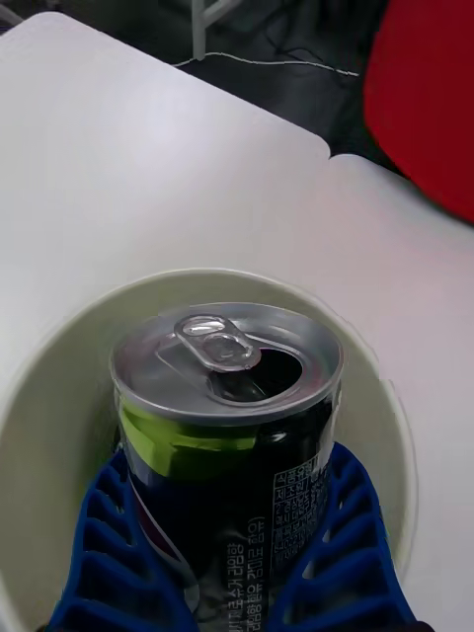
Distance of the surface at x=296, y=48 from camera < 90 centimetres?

no

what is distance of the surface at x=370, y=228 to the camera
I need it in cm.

52.3 centimetres

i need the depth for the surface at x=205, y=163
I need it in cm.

56.0 centimetres

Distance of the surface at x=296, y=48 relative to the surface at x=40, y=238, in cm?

211.8 centimetres

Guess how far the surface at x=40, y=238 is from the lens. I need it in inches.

19.4 inches

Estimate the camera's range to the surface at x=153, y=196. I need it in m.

0.531 metres

